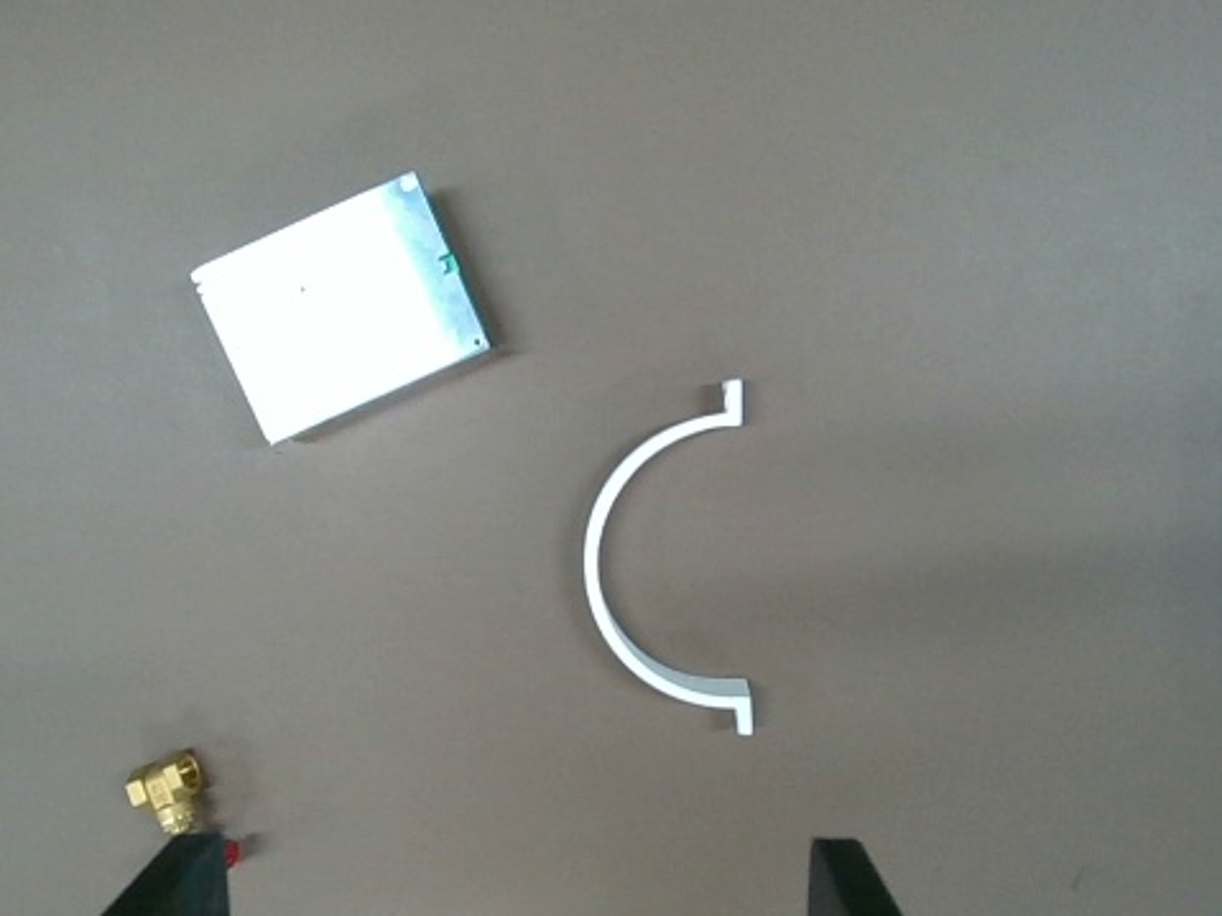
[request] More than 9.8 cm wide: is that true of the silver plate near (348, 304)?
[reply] Yes.
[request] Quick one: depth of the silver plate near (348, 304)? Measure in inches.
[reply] About 20.4 in.
